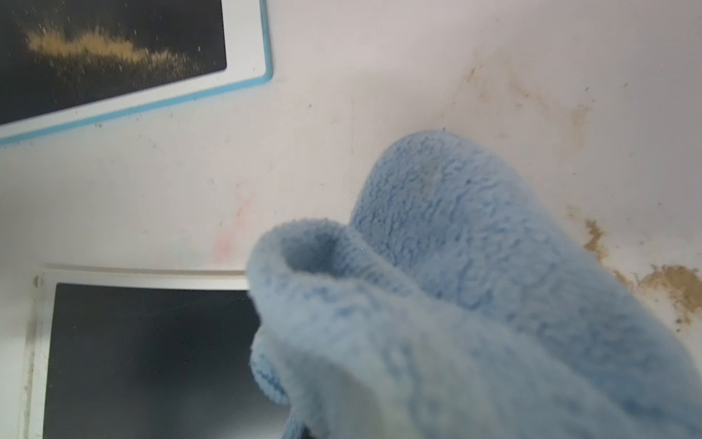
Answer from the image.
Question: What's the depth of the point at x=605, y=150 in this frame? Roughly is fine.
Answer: Approximately 195mm.

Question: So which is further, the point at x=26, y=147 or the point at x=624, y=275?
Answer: My answer is the point at x=26, y=147.

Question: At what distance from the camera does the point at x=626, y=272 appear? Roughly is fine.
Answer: Looks like 188mm.

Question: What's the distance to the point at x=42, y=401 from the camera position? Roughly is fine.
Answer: It's roughly 228mm from the lens.

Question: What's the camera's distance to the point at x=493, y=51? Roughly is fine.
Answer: Approximately 208mm.

